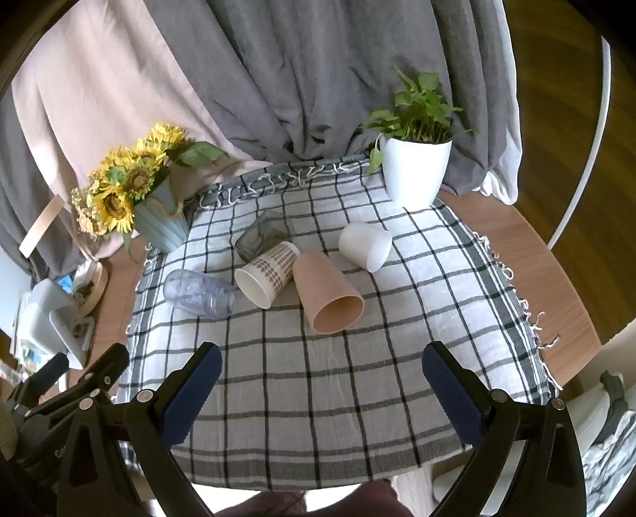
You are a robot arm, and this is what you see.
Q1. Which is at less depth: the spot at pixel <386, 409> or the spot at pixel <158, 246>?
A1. The spot at pixel <386, 409> is in front.

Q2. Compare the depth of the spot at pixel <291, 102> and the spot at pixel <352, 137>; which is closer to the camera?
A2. The spot at pixel <291, 102> sits closer.

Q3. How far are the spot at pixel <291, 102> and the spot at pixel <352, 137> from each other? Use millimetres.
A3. They're about 172 millimetres apart.

